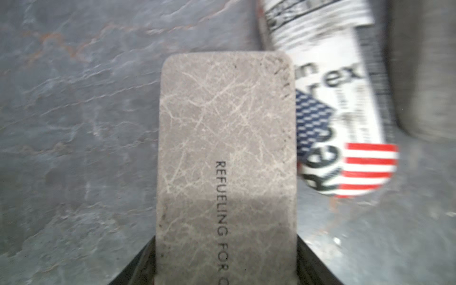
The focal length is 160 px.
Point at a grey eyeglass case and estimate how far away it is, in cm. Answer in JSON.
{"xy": [227, 128], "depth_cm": 7.5}
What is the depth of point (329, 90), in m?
0.097
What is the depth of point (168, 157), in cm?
7.5
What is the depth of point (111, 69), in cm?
12.6
